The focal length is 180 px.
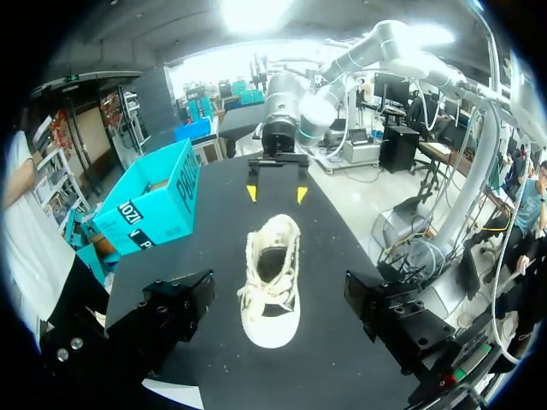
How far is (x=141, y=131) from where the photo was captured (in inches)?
105.02

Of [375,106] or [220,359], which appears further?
[375,106]

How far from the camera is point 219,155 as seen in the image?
1.361 metres

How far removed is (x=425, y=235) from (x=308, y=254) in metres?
1.004

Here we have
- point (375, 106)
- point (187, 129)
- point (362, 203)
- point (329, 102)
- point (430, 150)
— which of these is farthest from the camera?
point (375, 106)

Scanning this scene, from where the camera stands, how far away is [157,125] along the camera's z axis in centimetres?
126.9

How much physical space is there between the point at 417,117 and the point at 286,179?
3.002 meters

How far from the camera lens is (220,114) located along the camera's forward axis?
6.588 feet

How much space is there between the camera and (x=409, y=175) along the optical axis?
1.879m

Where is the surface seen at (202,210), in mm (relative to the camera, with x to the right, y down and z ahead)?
(-242, -5, 512)

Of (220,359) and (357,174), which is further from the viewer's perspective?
(357,174)

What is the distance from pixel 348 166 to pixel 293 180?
1.597 m

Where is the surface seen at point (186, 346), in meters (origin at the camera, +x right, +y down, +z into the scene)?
(-0.175, 0.248, 0.228)

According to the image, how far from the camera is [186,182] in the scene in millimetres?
488

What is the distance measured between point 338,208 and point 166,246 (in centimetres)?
138.7

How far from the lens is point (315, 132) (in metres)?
0.479

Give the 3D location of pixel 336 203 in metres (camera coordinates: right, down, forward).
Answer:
(0.496, -0.076, 1.586)

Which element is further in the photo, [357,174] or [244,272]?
[357,174]

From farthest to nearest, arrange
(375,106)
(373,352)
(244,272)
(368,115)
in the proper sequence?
(368,115)
(375,106)
(244,272)
(373,352)

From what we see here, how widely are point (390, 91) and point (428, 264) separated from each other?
6.695 feet

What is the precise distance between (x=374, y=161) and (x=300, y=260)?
2.147 meters

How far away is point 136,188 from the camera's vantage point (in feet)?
1.791

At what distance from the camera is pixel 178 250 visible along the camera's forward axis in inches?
15.80
